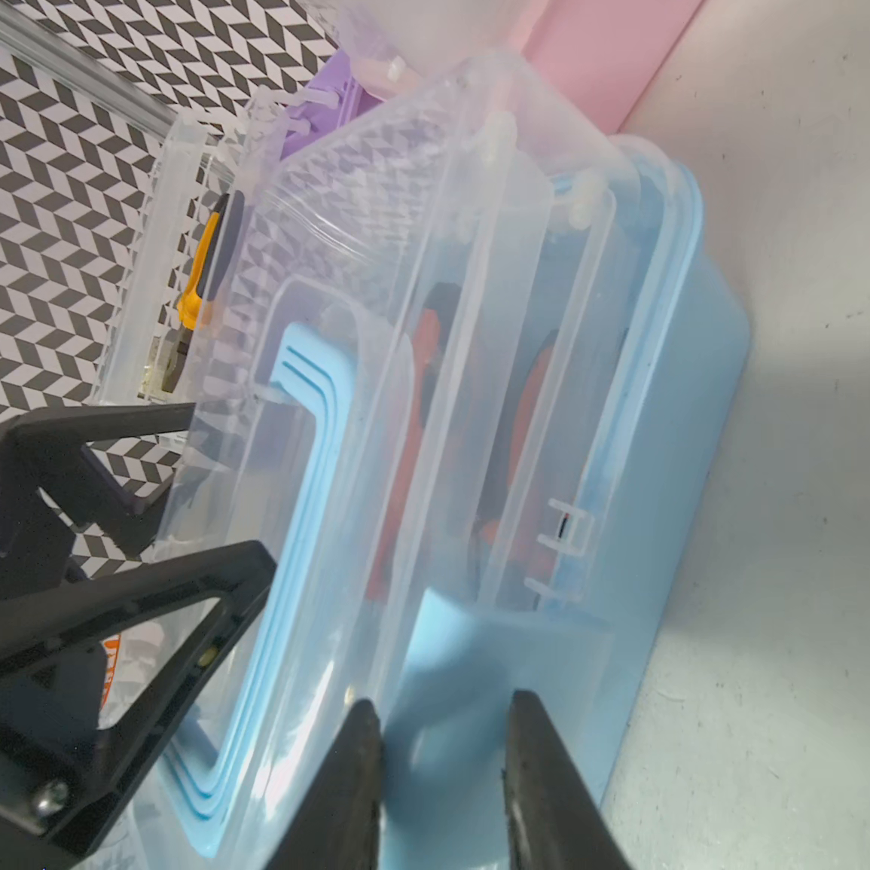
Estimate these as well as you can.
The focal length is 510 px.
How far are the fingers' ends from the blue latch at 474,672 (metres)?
0.018
